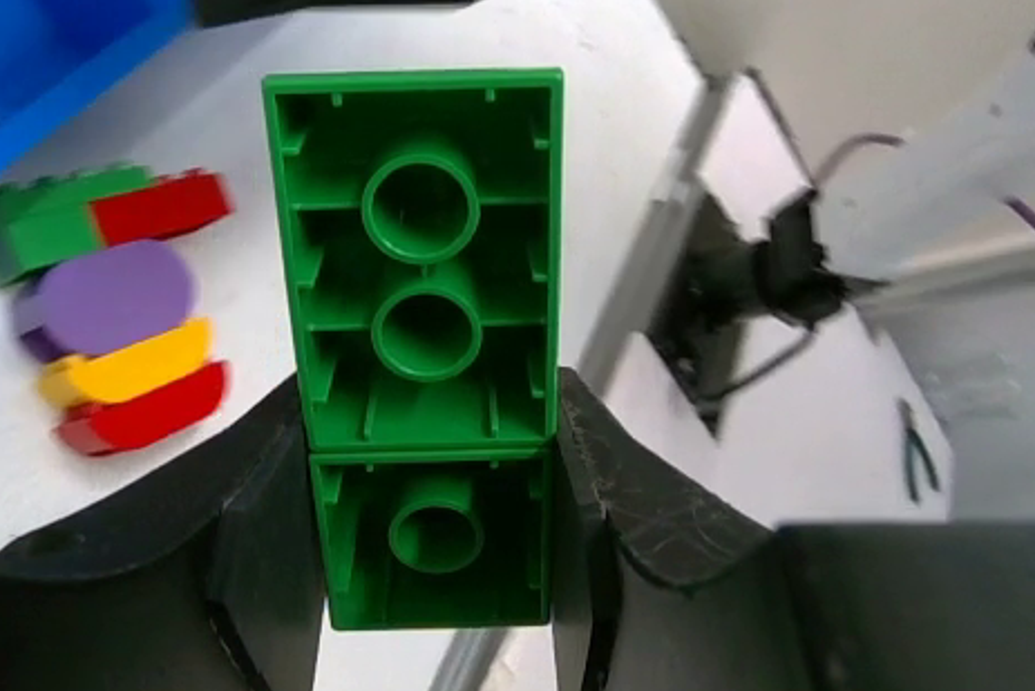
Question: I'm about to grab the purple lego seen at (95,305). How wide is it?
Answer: Side to side, the width of the purple lego seen at (95,305) is about 3.7 centimeters.

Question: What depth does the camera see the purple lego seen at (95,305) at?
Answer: The purple lego seen at (95,305) sits 33.2 centimeters from the camera.

